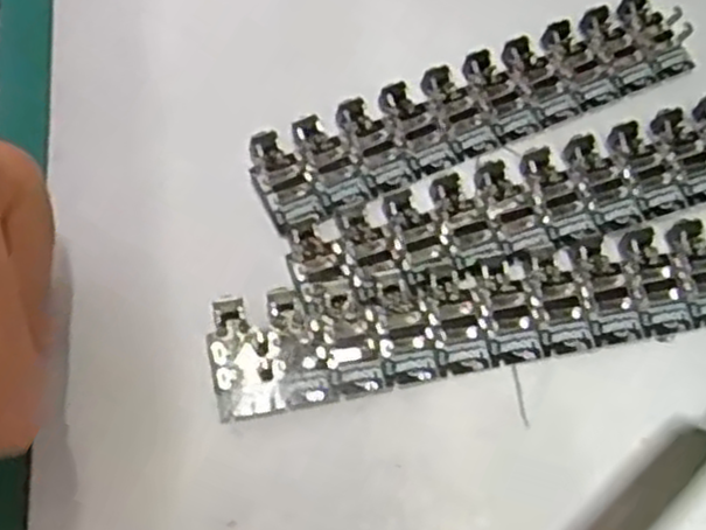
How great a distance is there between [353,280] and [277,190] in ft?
0.09

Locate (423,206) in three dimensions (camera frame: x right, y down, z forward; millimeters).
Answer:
(15, -13, 201)

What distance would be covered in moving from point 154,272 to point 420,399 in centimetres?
6.0

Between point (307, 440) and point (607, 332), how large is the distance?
6.6 centimetres

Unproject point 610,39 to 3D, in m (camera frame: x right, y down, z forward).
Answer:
(0.062, -0.055, 0.223)

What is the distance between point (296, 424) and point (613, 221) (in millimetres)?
83

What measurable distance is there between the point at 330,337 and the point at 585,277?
5.5cm

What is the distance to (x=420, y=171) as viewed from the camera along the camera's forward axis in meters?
0.21

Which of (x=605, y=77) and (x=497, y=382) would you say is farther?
(x=605, y=77)

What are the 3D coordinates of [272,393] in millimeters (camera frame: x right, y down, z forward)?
(-16, 26, 181)

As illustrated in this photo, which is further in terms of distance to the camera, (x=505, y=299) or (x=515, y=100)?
(x=515, y=100)

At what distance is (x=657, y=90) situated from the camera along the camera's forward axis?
22.1 cm

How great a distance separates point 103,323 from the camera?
0.18m

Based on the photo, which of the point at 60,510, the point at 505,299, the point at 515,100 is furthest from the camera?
the point at 515,100

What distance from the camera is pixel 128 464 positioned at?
17.4 cm

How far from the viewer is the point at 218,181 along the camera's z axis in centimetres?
20.3

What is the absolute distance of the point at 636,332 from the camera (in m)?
0.19

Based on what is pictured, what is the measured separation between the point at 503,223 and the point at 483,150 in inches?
0.81

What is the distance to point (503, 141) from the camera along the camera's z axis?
21.1cm

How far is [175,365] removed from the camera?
7.13 inches

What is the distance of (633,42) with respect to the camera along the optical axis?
222mm

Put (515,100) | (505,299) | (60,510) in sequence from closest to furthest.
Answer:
(60,510)
(505,299)
(515,100)

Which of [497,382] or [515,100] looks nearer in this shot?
[497,382]
